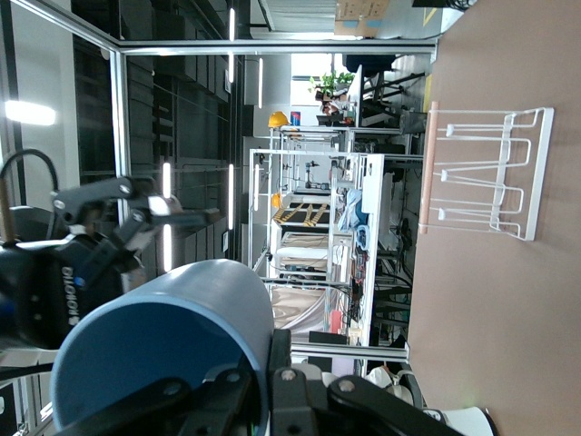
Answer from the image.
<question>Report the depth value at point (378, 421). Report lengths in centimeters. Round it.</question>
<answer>9 cm</answer>
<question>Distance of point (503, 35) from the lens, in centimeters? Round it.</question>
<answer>75 cm</answer>
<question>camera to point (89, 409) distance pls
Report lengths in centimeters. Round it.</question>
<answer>14 cm</answer>
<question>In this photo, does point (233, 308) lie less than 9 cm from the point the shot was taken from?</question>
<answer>No</answer>
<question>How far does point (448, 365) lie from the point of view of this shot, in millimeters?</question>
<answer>1006 mm</answer>
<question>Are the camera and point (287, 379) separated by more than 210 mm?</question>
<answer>No</answer>
